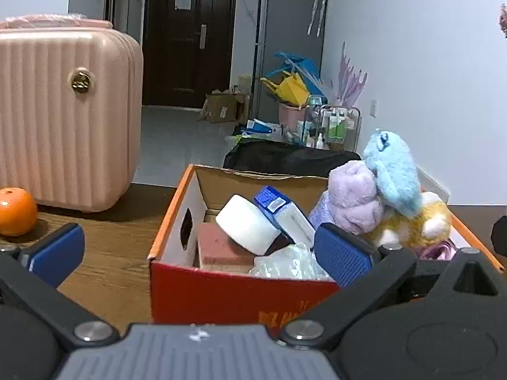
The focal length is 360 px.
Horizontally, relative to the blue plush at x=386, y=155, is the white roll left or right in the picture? Left.
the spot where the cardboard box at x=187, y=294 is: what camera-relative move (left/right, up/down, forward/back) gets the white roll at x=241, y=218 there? Left: 48 millimeters, down: 46 millimeters, back: 70 millimeters.
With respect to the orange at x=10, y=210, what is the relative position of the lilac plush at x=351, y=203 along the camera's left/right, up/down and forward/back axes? Right: 348 millimeters, up: 26 millimeters, back: 75 millimeters.
